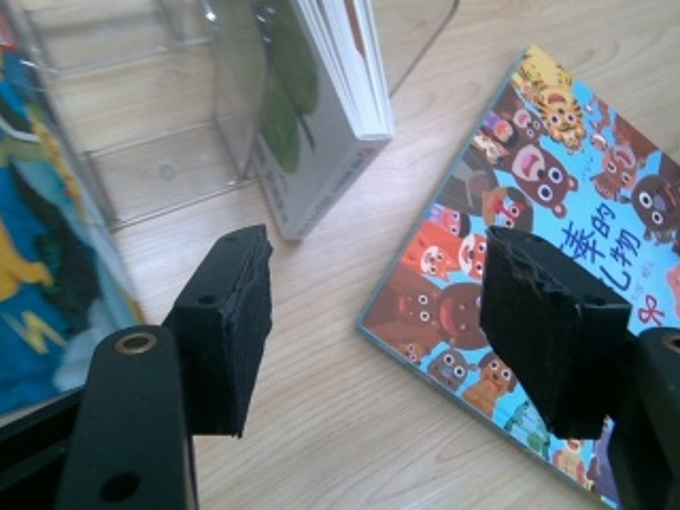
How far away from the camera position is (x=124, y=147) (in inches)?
10.59

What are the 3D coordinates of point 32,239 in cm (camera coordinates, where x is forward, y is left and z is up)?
(18.4, 12.5, 0.6)

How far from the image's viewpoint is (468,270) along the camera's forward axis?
11.58 inches

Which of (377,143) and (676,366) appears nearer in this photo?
(676,366)

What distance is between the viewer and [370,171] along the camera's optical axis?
12.36 inches

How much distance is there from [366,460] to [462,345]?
0.289ft

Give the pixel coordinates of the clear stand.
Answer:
[147, 149]

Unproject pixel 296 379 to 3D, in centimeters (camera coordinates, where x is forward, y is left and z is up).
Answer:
(26.7, 2.5, -7.2)

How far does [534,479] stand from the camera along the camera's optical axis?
297 millimetres

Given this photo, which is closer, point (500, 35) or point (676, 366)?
point (676, 366)

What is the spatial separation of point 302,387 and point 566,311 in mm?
213

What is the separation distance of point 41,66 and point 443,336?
0.940 ft

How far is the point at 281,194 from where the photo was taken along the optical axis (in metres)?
0.256

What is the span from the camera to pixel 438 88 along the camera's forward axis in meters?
0.349

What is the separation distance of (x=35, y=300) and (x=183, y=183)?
0.400ft

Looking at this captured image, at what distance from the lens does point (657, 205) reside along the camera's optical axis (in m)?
0.359

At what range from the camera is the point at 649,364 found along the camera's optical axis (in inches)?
2.56

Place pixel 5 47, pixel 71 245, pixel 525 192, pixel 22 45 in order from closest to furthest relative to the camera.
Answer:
pixel 71 245 → pixel 5 47 → pixel 22 45 → pixel 525 192
